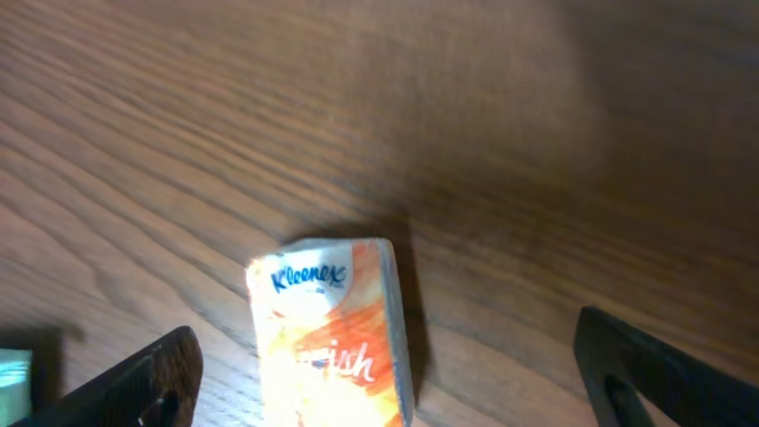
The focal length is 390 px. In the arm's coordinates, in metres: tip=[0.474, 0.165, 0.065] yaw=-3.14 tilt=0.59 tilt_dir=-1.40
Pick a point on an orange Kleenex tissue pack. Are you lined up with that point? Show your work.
Orange Kleenex tissue pack: pixel (323, 285)
Going straight down, the gripper lands at: (388, 328)
Error right in the image ≈ -0.023 m
Error up in the image ≈ 0.014 m
Image right, in the arm's axes = (cos(yaw), sin(yaw)) = (cos(-3.14), sin(-3.14)) = (-1.000, -0.002)
Image up, in the arm's axes = (-sin(yaw), cos(yaw)) = (0.002, -1.000)
Move = error right × image right + error up × image up = -0.023 × (-1.000, -0.002) + 0.014 × (0.002, -1.000) = (0.023, -0.014) m
Target = tip + move = (0.474, 0.165) + (0.023, -0.014) = (0.497, 0.151) m
Distance to move = √(0.023² + (-0.014)²) = 0.027 m
Lined up (within 0.02 m)? 0.027 ≥ 0.02, so no
